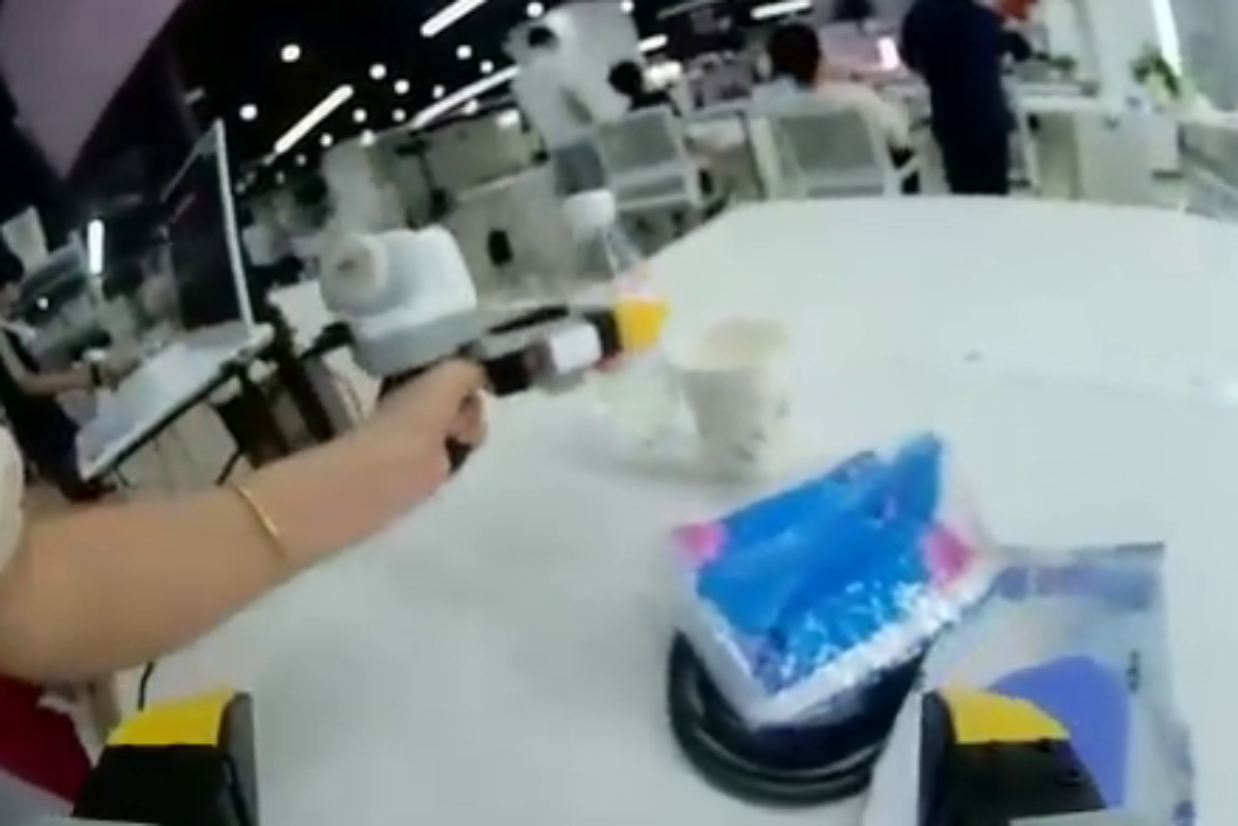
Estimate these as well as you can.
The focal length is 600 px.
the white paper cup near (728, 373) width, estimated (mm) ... 56
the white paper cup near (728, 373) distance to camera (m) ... 0.31
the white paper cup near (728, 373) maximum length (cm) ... 9
